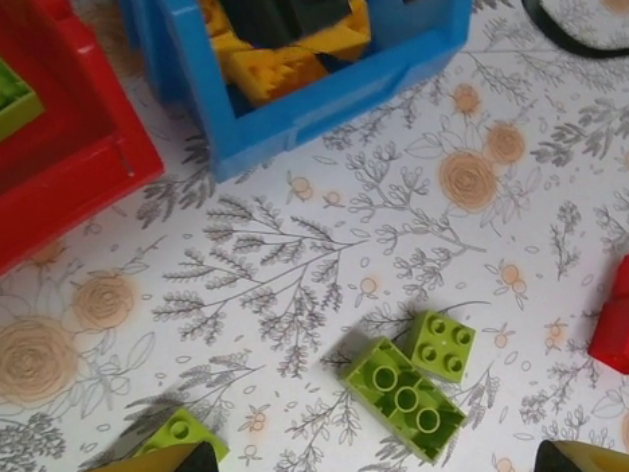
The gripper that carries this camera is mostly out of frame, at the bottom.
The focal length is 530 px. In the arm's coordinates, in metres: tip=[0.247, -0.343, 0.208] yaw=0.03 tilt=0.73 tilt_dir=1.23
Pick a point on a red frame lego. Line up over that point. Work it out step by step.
Red frame lego: pixel (14, 194)
Spot straight below the gripper: (261, 421)
Offset right in the picture ≈ -0.110 m
Offset up in the picture ≈ 0.095 m
Picture right, in the arm's axes = (cos(yaw), sin(yaw)) = (cos(0.03), sin(0.03)) = (1.000, 0.030)
Picture up, in the arm's axes = (-sin(yaw), cos(yaw)) = (-0.030, 1.000)
Move = offset right × picture right + offset up × picture up = -0.110 × (1.000, 0.030) + 0.095 × (-0.030, 1.000) = (-0.113, 0.092) m
New position = tip + move = (0.247, -0.343) + (-0.113, 0.092) = (0.134, -0.251) m
Length of the move = √((-0.113)² + 0.092²) = 0.146 m
Lined up already (within 0.02 m)? 0.146 ≥ 0.02, so no
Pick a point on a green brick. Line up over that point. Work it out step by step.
Green brick: pixel (386, 382)
Spot straight below the gripper: (261, 421)
Offset right in the picture ≈ 0.063 m
Offset up in the picture ≈ 0.019 m
Picture right, in the arm's axes = (cos(yaw), sin(yaw)) = (cos(0.03), sin(0.03)) = (1.000, 0.030)
Picture up, in the arm's axes = (-sin(yaw), cos(yaw)) = (-0.030, 1.000)
Move = offset right × picture right + offset up × picture up = 0.063 × (1.000, 0.030) + 0.019 × (-0.030, 1.000) = (0.062, 0.021) m
New position = tip + move = (0.247, -0.343) + (0.062, 0.021) = (0.309, -0.322) m
Length of the move = √(0.062² + 0.021²) = 0.065 m
Lined up already (within 0.02 m)? 0.065 ≥ 0.02, so no
